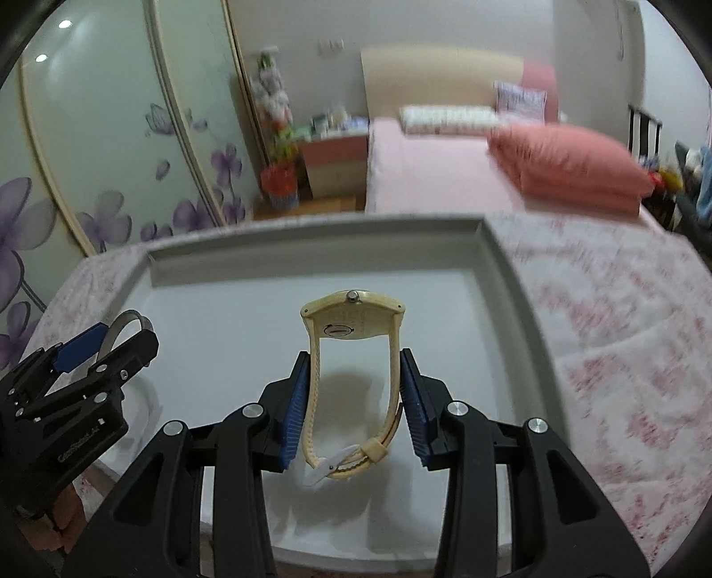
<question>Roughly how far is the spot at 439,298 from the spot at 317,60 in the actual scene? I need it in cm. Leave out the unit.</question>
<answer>205.4</answer>
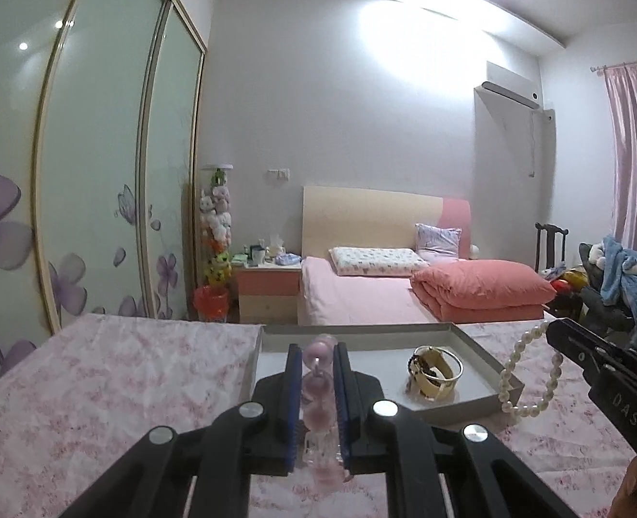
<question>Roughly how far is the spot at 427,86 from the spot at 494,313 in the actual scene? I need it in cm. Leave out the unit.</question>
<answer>205.0</answer>
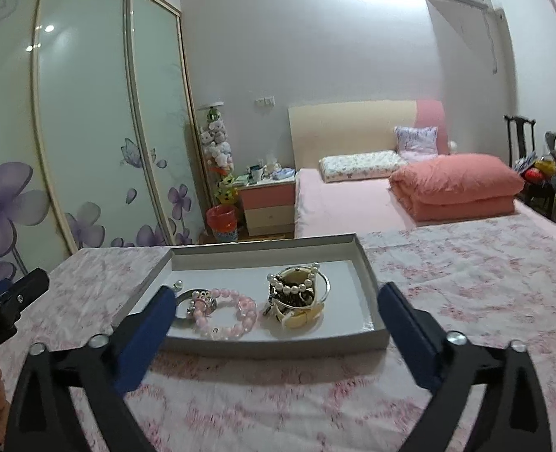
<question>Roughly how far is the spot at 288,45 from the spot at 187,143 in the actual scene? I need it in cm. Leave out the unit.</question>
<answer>125.0</answer>
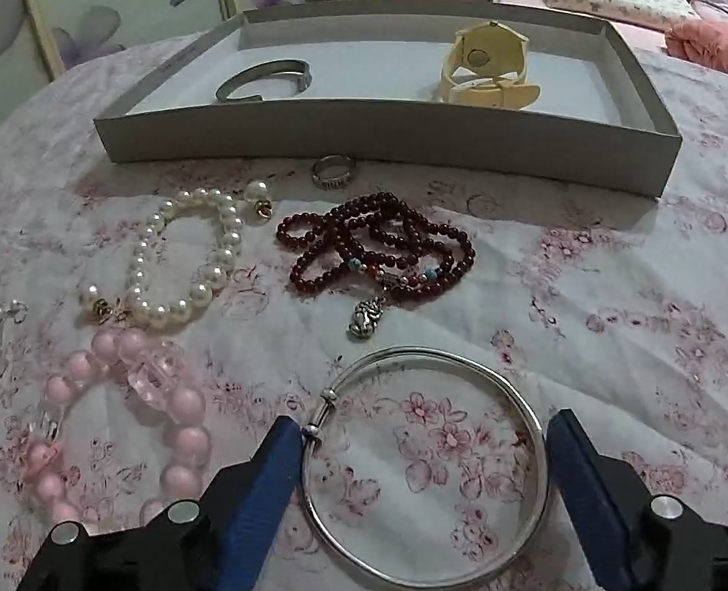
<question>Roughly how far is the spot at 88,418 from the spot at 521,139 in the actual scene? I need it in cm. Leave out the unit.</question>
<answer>20.5</answer>
